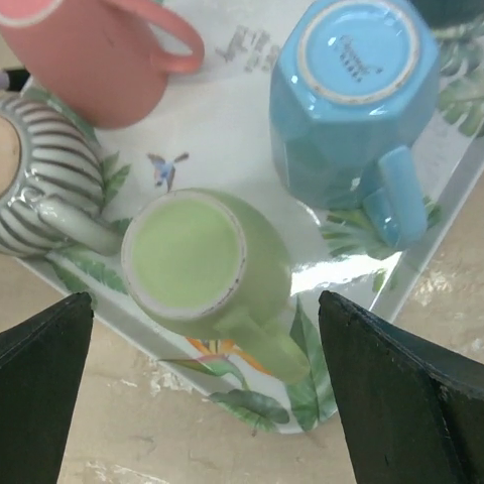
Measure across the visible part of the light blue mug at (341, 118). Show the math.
True size ≈ 6.7 cm
Endpoints: (270, 112), (425, 126)
Size in pixels = sqrt((425 - 270)^2 + (126 - 112)^2) = 156 px
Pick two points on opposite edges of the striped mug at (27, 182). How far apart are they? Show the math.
True size ≈ 9.5 cm
Endpoints: (25, 99), (29, 255)
Size in pixels = sqrt((29 - 25)^2 + (255 - 99)^2) = 156 px
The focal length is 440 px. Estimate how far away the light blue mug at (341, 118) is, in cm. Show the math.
Depth = focal length * true size / size in pixels = 440 * 6.7 / 156 = 18.9 cm
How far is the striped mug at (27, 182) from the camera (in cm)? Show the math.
Depth = focal length * true size / size in pixels = 440 * 9.5 / 156 = 26.8 cm
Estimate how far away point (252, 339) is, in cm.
20.0
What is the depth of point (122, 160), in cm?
31.7
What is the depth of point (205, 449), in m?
0.277
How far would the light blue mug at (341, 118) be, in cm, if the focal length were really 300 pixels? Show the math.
Depth = focal length * true size / size in pixels = 300 * 6.7 / 156 = 12.9 cm
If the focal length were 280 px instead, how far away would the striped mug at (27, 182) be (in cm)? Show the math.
Depth = focal length * true size / size in pixels = 280 * 9.5 / 156 = 17.1 cm
